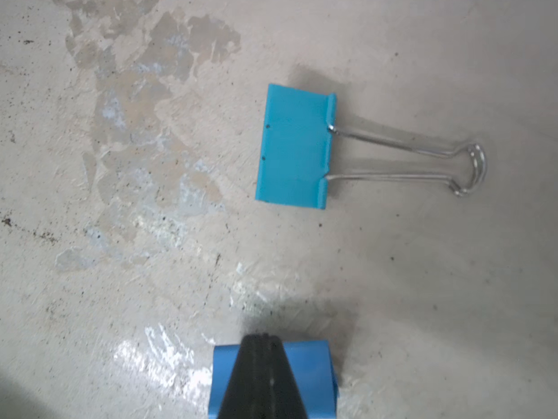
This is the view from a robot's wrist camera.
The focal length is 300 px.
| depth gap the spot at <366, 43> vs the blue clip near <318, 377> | 0.022 metres |
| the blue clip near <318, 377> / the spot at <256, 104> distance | 0.125 metres |
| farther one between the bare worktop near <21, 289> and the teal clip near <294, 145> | The bare worktop |
